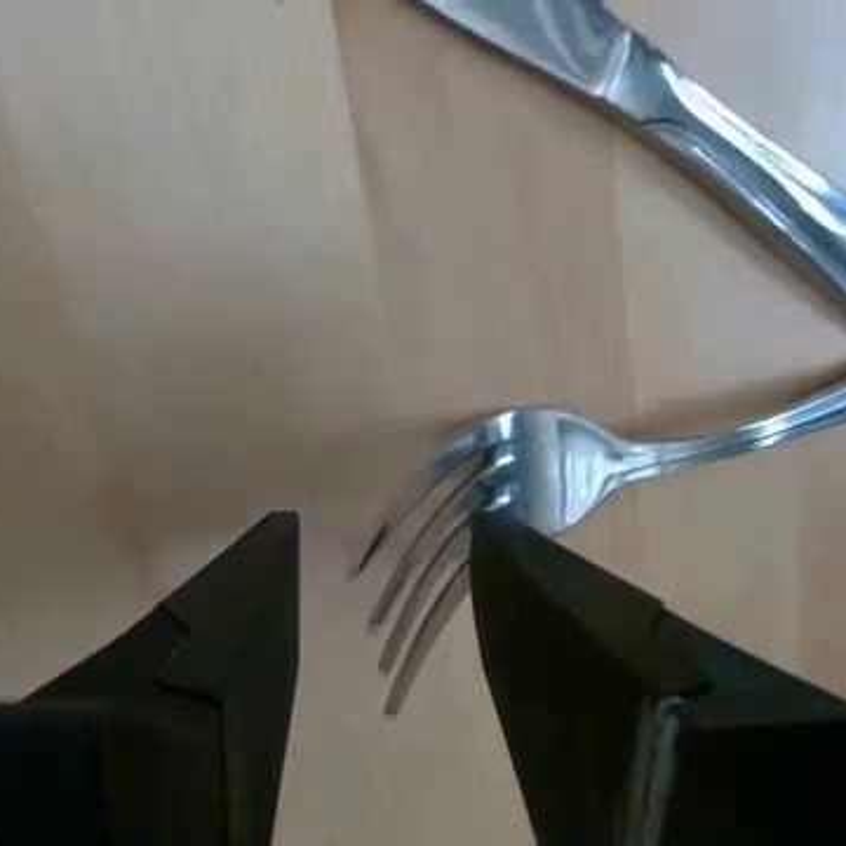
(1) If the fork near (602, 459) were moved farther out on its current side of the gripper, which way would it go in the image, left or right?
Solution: right
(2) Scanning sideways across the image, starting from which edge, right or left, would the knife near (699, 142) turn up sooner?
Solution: right
